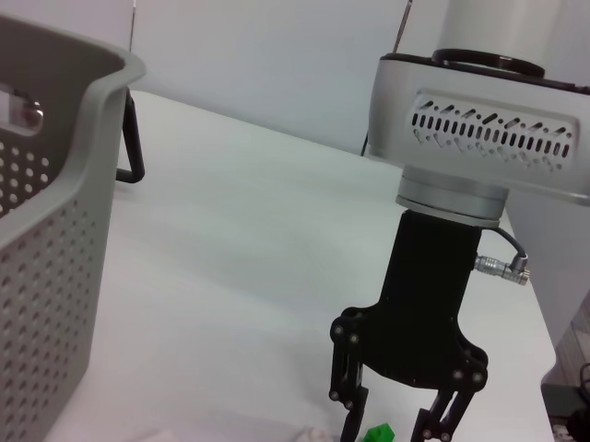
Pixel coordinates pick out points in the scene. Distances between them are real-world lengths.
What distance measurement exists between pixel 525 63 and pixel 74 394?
296mm

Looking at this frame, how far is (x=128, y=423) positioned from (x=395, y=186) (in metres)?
0.525

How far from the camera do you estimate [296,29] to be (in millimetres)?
803

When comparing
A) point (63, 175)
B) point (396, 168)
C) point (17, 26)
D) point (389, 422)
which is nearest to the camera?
point (63, 175)

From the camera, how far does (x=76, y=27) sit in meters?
0.863

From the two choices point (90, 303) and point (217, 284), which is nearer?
point (90, 303)

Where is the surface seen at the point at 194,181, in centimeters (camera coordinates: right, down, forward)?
(-10.5, -4.8, 62.2)

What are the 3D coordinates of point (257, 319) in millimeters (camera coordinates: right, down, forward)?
(-24, 73, 430)

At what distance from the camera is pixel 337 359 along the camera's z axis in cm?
30.6

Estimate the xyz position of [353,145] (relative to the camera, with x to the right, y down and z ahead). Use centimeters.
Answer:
(9.8, -12.2, 85.4)

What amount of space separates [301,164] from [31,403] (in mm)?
535

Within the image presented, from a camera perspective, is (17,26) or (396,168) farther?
(396,168)

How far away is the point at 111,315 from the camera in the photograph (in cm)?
39.7

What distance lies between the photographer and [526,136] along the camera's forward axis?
23.5 cm

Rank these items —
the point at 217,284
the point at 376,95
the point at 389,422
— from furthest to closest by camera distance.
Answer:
1. the point at 217,284
2. the point at 389,422
3. the point at 376,95

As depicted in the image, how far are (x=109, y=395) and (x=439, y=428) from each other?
190 mm

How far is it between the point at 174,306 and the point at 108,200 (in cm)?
15.3

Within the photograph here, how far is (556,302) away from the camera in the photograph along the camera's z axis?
2.946 feet

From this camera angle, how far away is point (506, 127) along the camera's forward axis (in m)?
0.237

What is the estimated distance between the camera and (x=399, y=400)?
1.278 feet

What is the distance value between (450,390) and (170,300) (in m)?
0.220

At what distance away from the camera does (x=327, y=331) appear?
438 millimetres

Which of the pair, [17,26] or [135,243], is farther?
[135,243]
